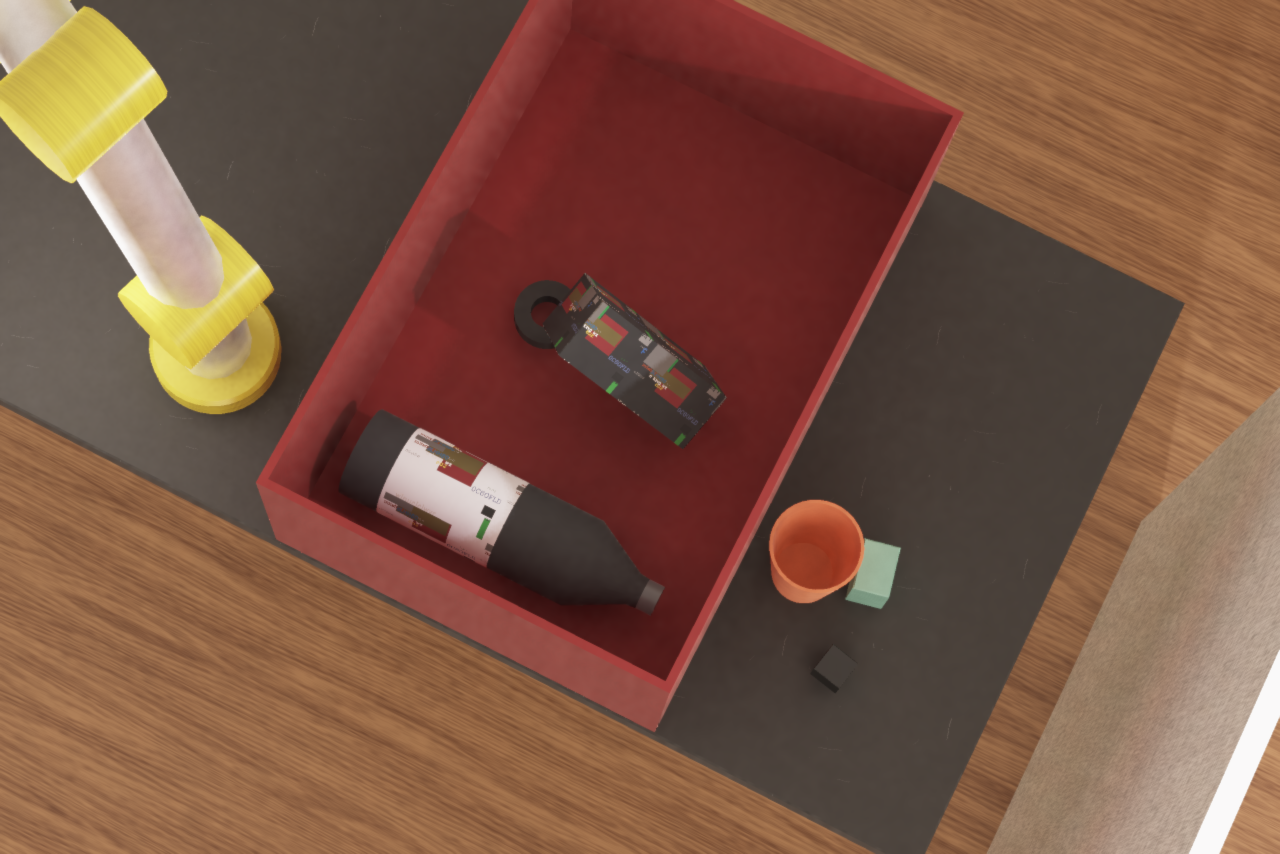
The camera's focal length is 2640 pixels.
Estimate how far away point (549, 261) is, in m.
2.575
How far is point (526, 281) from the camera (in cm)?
256.8
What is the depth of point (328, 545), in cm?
238.8
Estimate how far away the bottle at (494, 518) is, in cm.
242.3
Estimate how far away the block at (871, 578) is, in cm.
251.4
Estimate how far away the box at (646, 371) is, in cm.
247.1
